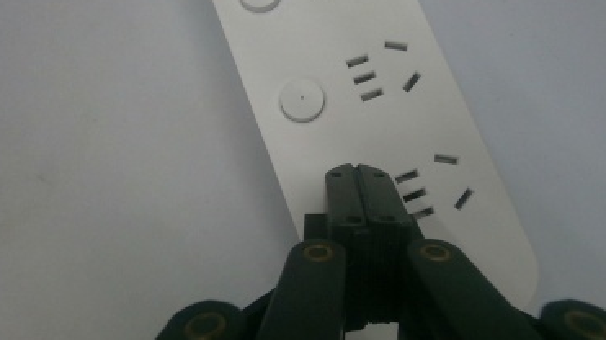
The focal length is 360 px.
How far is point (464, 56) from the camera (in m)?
0.15
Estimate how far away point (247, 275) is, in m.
0.14
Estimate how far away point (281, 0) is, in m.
0.12
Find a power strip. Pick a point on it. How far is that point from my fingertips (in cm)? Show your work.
Where the fingertips would meet: pixel (342, 193), depth ≈ 11.2 cm
Power strip: pixel (355, 95), depth ≈ 11.6 cm
Ahead = object depth − fingertip depth = 11.6 − 11.2 = 0.4 cm
Right of the fingertips ≈ 0.4 cm
Down from the fingertips ≈ -3.2 cm
Straight-line distance = √(ahead² + right² + down²) = √(0.4² + 0.4² + (-3.2)²) = 3.2 cm
